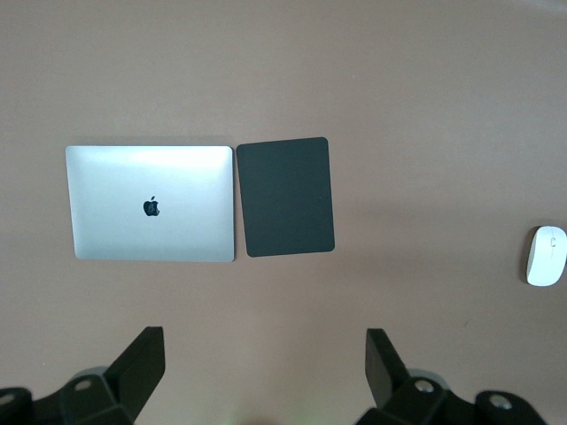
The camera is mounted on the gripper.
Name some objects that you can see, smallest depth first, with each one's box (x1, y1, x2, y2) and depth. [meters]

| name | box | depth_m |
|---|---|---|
| white computer mouse | [526, 226, 567, 286] | 0.609 |
| black mouse pad | [237, 137, 335, 257] | 0.622 |
| silver laptop | [66, 146, 235, 262] | 0.626 |

